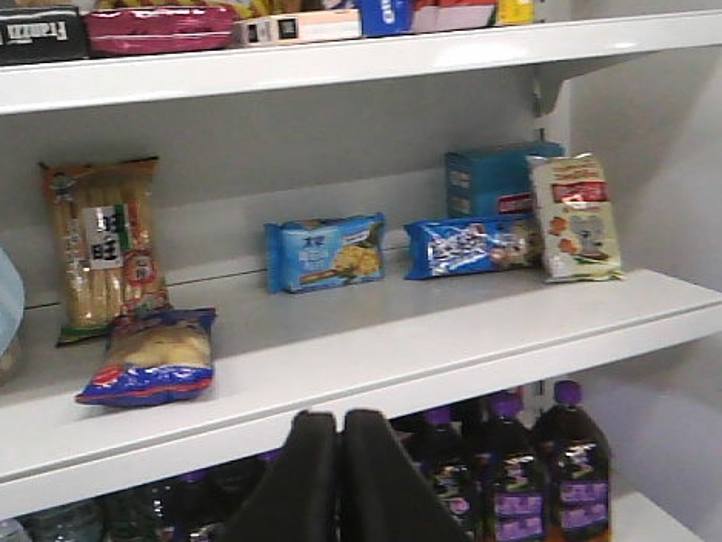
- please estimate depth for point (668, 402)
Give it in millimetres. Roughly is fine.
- 1123 millimeters.
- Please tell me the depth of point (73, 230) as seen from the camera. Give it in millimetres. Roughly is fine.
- 858 millimeters.
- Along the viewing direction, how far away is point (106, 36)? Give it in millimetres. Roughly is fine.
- 623 millimeters.
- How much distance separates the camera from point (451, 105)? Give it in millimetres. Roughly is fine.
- 1087 millimeters.
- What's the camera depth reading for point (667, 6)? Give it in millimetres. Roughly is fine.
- 1025 millimeters.
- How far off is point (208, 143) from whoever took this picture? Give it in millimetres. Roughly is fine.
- 957 millimeters.
